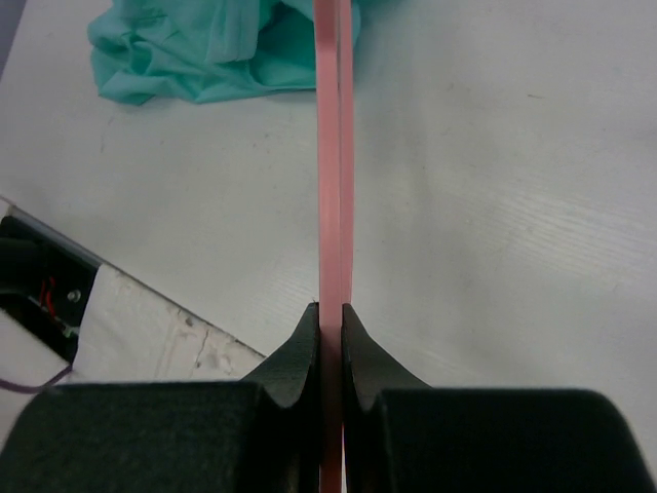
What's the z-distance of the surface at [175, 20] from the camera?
It's 15.1 inches away.
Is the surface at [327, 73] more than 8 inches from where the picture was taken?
No
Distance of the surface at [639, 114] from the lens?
About 10.6 inches.
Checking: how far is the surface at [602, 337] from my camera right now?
Around 10.4 inches.
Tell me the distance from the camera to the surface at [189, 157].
Roughly 16.6 inches.
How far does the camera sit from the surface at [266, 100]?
I'd estimate 15.4 inches.
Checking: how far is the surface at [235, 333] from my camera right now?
It's roughly 14.8 inches from the lens.
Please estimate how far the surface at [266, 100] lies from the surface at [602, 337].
Somewhere around 13.5 inches.
